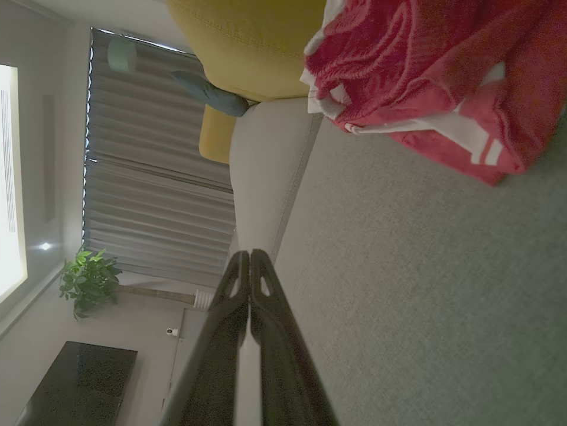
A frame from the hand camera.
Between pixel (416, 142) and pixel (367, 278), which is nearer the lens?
pixel (416, 142)
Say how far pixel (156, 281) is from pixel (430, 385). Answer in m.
4.50
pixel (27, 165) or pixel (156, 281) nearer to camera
pixel (27, 165)
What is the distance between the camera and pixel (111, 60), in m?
2.76
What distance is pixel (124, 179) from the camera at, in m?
3.66
